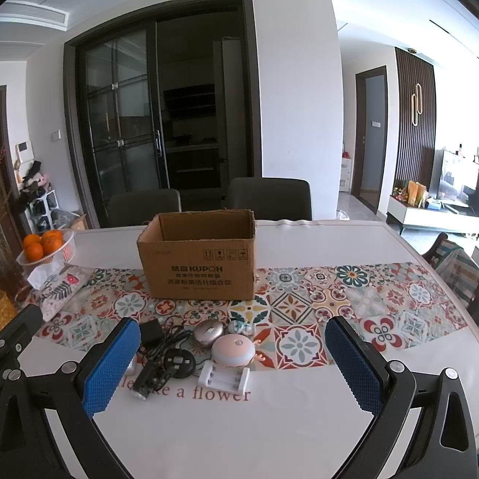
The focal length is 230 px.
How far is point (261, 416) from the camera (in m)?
0.269
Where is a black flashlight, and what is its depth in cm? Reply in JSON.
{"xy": [145, 383], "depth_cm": 29.4}
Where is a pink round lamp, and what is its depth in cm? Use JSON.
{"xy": [233, 350], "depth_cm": 33.9}
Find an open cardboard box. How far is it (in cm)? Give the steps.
Position in the image: (199, 256)
Edge pixels: (139, 255), (254, 255)
Size in the image = 254 - 139 = 115 px
True size ~ 22.2 cm
Depth = focal length * true size / size in the image = 230 * 22.2 / 115 = 44.4 cm
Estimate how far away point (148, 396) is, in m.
0.297
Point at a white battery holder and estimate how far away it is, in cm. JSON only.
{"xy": [226, 378], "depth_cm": 32.7}
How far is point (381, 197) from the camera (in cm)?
247.5
